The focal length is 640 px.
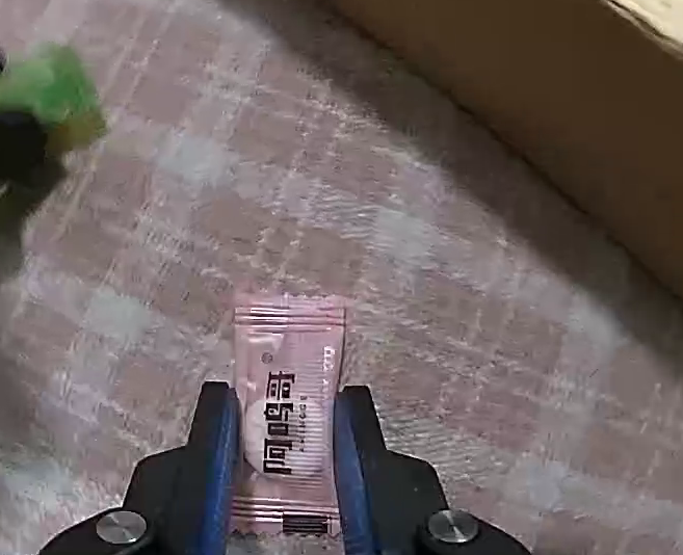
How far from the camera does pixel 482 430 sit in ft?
0.38

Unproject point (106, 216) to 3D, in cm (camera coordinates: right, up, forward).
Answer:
(-4.6, 1.2, 11.9)

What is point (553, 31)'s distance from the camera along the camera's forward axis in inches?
3.50

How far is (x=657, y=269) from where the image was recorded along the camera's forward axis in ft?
0.41

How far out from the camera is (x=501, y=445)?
0.381 ft

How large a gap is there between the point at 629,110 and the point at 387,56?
0.189 ft

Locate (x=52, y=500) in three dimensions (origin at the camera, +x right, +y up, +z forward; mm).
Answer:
(-53, -43, 107)

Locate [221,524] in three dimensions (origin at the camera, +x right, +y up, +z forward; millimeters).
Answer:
(-16, -35, 84)

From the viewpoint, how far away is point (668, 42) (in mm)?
73

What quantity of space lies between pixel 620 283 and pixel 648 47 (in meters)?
0.06

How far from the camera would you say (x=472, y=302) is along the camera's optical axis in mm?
122

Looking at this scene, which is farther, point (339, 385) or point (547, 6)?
point (339, 385)

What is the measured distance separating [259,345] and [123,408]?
0.03m

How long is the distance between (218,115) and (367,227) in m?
0.04

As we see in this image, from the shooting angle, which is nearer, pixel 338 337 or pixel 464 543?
pixel 464 543

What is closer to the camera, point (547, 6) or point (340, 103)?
point (547, 6)

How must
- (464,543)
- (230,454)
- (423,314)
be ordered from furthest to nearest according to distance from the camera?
(423,314), (230,454), (464,543)

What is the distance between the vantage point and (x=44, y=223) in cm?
11.8

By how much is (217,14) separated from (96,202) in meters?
0.05

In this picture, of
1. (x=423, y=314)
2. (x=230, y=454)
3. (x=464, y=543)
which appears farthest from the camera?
(x=423, y=314)

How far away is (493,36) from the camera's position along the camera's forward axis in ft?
0.33

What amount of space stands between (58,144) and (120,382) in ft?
0.16

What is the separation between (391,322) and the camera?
0.392 feet
